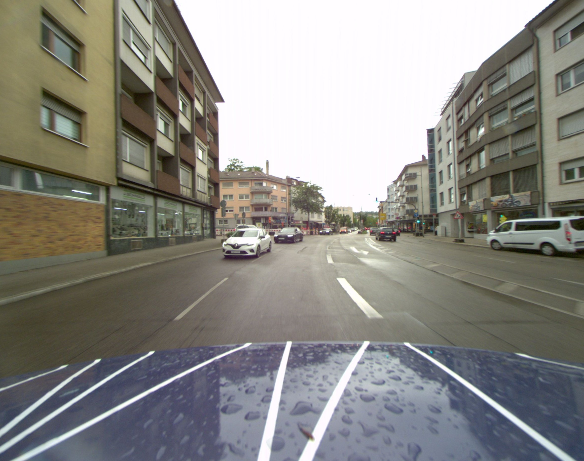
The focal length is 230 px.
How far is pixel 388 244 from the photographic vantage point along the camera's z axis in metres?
19.5

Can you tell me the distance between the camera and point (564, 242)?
38.0 ft

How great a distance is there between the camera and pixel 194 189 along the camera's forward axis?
63.7 feet

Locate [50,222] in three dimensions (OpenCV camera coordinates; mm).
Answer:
(-8709, -294, 8134)

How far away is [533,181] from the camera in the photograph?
1718 cm

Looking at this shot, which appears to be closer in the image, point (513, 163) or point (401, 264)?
point (401, 264)

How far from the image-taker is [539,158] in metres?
16.2

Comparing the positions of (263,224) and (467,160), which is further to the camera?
(263,224)

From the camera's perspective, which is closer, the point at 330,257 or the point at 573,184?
the point at 330,257

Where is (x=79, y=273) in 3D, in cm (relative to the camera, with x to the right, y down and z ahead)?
(-726, 144, 774)

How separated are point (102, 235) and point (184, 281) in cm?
656

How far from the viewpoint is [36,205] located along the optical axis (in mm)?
7699

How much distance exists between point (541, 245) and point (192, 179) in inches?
929

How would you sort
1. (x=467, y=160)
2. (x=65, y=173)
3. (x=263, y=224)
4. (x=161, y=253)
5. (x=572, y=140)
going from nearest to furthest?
(x=65, y=173) → (x=161, y=253) → (x=572, y=140) → (x=467, y=160) → (x=263, y=224)

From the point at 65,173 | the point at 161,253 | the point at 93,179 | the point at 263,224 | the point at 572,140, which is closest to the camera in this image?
the point at 65,173

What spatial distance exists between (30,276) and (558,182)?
90.3ft

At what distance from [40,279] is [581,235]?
72.5ft

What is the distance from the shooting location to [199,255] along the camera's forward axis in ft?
41.7

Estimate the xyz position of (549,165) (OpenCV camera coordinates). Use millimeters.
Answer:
(17397, -4430, 15638)

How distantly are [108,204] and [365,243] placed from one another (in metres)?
18.9

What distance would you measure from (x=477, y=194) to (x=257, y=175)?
3959 centimetres

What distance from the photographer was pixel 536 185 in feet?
55.0

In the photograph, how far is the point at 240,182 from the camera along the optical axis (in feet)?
167
